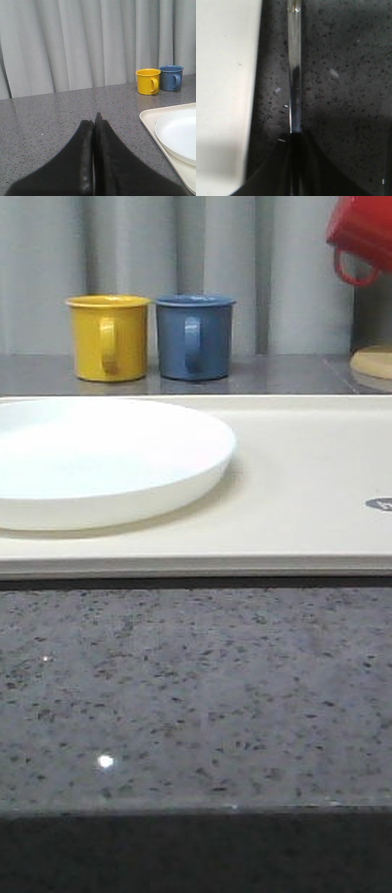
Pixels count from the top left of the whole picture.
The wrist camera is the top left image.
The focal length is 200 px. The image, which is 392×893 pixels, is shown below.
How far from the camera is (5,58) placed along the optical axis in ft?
2.229

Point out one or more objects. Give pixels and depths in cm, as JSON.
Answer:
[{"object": "tray", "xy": [149, 120], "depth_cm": 50.0}]

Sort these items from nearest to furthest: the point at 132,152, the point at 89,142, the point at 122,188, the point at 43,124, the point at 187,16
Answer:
the point at 122,188
the point at 89,142
the point at 132,152
the point at 43,124
the point at 187,16

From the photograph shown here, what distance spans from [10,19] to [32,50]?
11.8cm

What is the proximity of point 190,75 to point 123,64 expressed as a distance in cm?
27.6

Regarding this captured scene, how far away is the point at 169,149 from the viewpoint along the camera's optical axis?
37.2 centimetres

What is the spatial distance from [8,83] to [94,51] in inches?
13.11

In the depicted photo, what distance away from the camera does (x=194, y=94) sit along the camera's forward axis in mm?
623

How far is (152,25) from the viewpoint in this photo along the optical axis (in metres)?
0.723

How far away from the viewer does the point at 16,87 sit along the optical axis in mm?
723

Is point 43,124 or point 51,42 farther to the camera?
point 51,42

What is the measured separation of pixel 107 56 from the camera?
0.731 m

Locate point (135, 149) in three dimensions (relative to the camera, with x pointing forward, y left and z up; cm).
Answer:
(40.2, -7.3, -10.2)

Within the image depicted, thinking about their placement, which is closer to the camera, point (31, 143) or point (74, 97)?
point (31, 143)

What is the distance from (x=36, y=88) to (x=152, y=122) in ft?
1.458

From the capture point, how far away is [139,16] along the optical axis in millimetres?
689

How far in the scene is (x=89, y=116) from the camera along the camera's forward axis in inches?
21.57

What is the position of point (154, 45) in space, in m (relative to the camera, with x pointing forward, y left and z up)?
(0.753, -0.212, 0.198)
